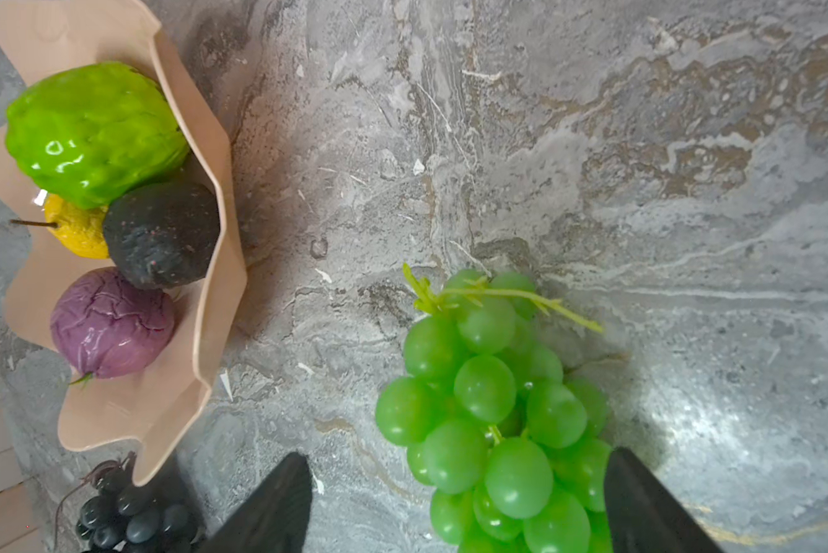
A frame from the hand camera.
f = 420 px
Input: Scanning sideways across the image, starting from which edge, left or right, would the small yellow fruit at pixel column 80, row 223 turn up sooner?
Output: left
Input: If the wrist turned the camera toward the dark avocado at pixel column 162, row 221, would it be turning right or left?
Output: left
